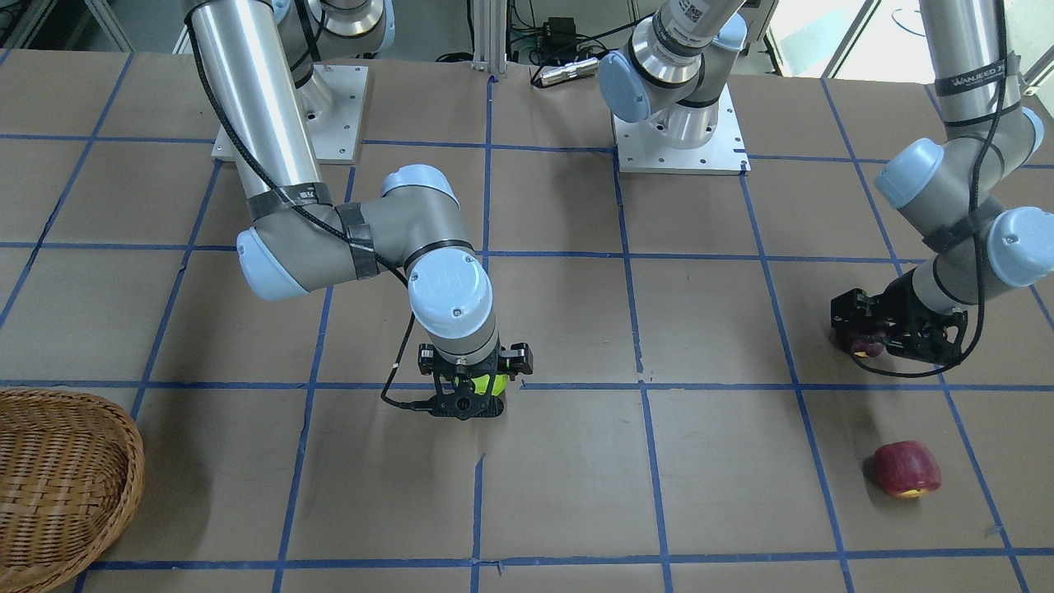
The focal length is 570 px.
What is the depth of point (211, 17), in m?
0.529
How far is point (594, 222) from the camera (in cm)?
101.5
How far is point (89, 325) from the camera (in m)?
0.871
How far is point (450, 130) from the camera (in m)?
1.105
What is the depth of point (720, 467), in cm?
81.0
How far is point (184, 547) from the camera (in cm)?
72.4
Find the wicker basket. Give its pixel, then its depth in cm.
(73, 467), 75.2 cm
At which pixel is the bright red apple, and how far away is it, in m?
(907, 469), 0.755 m
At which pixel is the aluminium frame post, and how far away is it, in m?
(490, 17), 1.086 m
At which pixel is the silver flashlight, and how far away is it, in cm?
(568, 71), 118.2 cm
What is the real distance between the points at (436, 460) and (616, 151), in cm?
65.7
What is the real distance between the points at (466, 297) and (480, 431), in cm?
35.3
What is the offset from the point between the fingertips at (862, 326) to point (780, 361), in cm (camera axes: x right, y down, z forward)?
-12.1, 5.6, 1.5
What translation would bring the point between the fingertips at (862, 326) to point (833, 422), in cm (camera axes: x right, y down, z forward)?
-6.1, 14.1, -3.1
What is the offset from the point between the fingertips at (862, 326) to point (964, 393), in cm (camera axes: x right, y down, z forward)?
15.9, 10.3, 0.2
